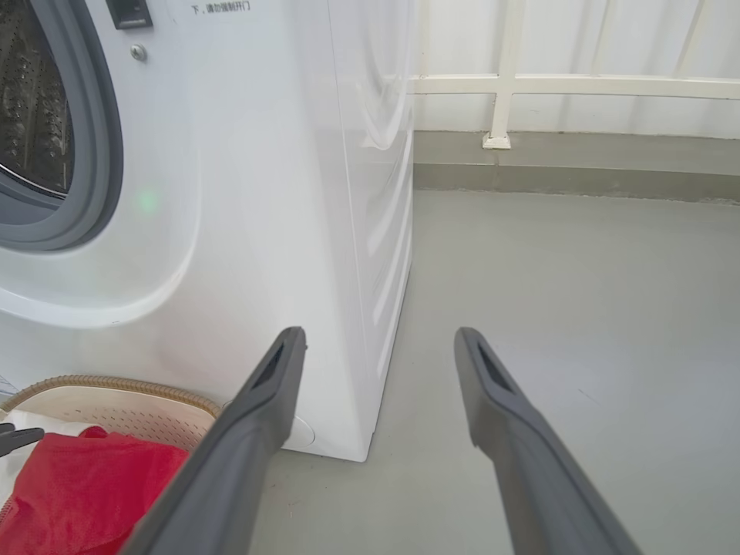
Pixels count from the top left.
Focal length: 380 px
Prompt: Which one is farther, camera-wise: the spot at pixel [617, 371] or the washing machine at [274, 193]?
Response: The spot at pixel [617, 371].

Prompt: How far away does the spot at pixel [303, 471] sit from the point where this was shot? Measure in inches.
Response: 18.0 inches.

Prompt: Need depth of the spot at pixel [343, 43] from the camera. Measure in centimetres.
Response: 23.6 centimetres.

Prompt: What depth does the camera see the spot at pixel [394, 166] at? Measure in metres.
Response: 0.473 metres.

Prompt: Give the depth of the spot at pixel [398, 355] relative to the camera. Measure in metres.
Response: 0.598 metres.

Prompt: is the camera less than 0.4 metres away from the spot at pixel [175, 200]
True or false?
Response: True.

